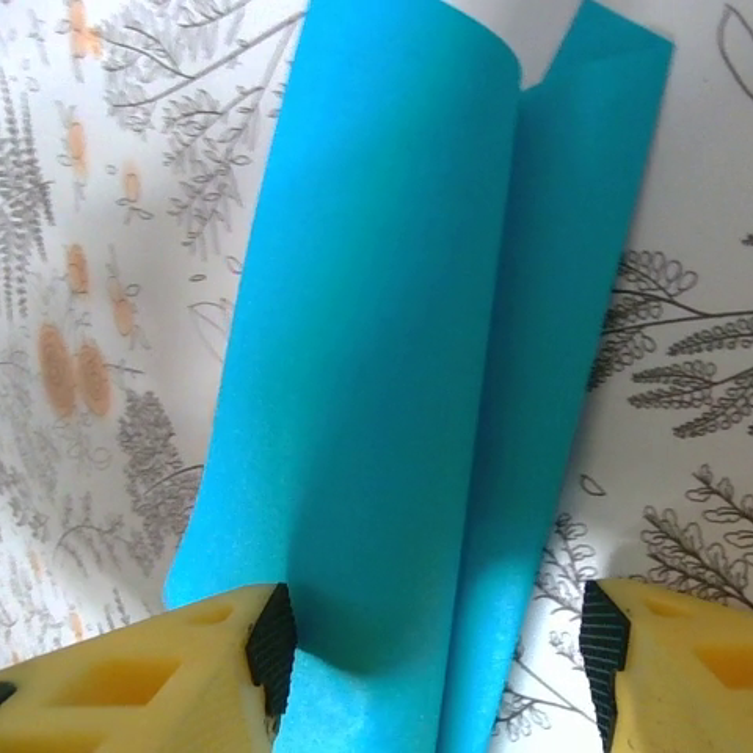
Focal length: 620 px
How far past the fingertips, in the pointing direction, is the paper located at (380,314) (mm)? A rough figure will do.
11

Aligning with the paper located at (380,314). Lateral correction? Vertical correction (mm)? A rough figure will do. Count right and down as positive.
[-8, -44]

